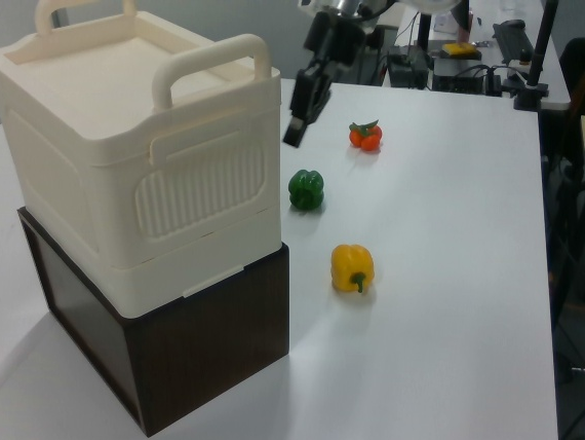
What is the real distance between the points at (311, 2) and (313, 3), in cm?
0.9
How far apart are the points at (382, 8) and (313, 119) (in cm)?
17.5
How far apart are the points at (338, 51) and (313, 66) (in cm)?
3.7
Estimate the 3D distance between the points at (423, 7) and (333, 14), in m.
0.120
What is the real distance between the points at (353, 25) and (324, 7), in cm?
4.6
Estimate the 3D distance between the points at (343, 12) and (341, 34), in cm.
2.8
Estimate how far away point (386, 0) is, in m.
0.845
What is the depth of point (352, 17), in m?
0.834
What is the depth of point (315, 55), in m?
0.843
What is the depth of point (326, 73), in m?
0.864
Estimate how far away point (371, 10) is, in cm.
81.9
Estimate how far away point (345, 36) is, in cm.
83.5
